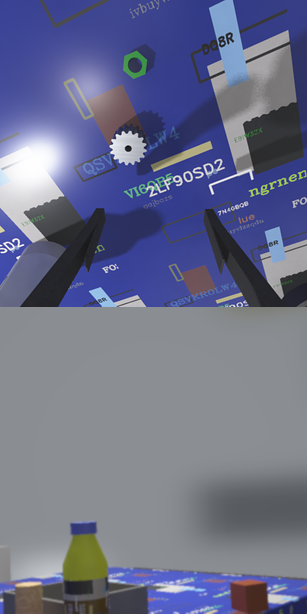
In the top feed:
[request] Which lies at a shorter distance from the camera: the nut at (126, 64) or the spot at pixel (289, 216)?
[reply] nut at (126, 64)
[request] Depth check: which is nearer the camera, the gear at (130, 140) or the spot at pixel (300, 277)?
[reply] gear at (130, 140)
[request] depth check: the spot at pixel (103, 60) vs the spot at pixel (129, 203), which is farther
[reply] spot at pixel (129, 203)
[request] Can you tell how far the spot at pixel (106, 190) is from the camera? Report lengths in centimeters. Number only.
[reply] 18.7
[request] camera to the spot at pixel (240, 155) distance pls
Report lengths in centimeters. Number only.
[reply] 18.0
[request] Checking: how far is the spot at pixel (227, 132) from my camera right now? Report lengths in centimeters. Number only.
[reply] 17.0
